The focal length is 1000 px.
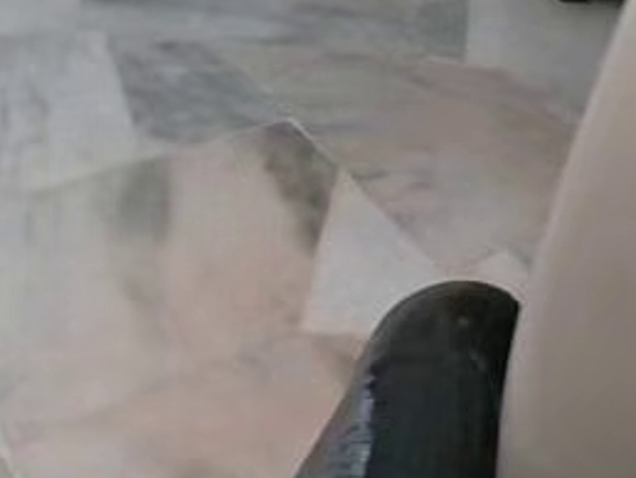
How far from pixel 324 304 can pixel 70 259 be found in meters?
0.274

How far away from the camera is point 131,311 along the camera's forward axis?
1.073 metres

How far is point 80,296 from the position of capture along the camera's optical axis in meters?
1.085

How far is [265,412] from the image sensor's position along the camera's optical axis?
982 mm

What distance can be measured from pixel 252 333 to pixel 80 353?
0.169 meters

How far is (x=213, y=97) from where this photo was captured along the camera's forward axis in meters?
1.357

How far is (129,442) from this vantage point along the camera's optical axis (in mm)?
954

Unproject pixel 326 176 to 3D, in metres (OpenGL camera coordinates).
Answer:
(0.013, 0.075, -1.252)

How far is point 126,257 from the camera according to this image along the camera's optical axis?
1.131 meters

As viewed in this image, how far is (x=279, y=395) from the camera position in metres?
0.998

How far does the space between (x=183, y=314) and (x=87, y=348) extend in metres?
0.101

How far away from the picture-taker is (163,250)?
1.143 meters

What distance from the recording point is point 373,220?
3.925 ft

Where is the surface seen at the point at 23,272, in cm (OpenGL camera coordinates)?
(-30.4, -3.8, -110.9)

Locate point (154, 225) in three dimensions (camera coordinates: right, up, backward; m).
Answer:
(-0.179, 0.012, -1.169)
